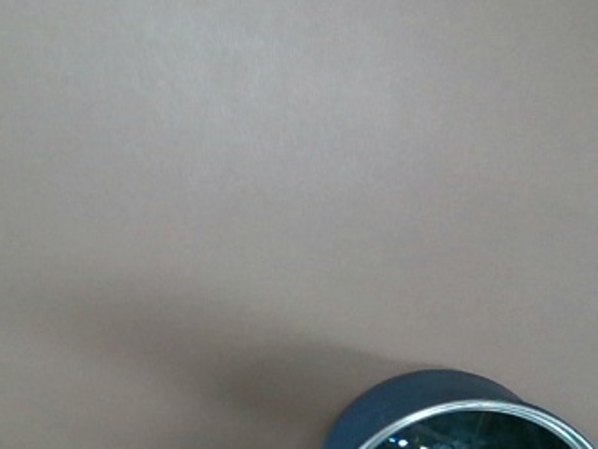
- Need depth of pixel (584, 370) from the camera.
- 17.7 inches
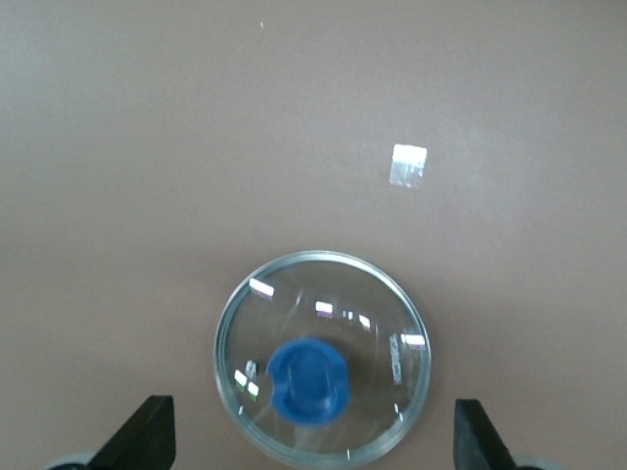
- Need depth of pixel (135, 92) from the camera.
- 15.5 inches
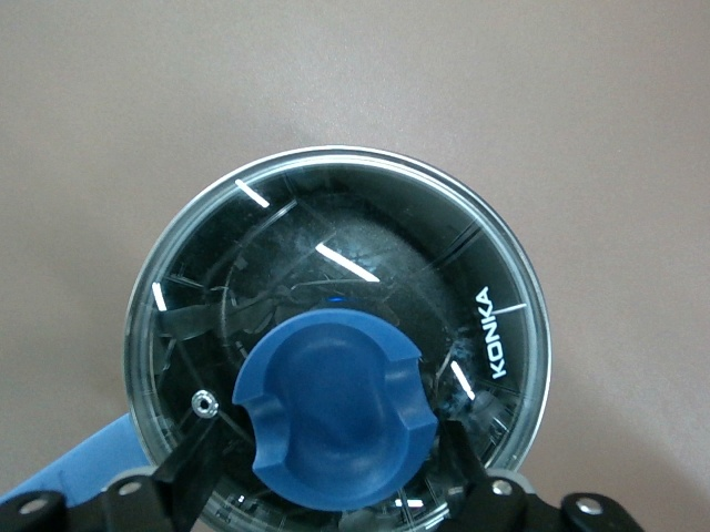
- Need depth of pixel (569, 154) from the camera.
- 10.0 inches
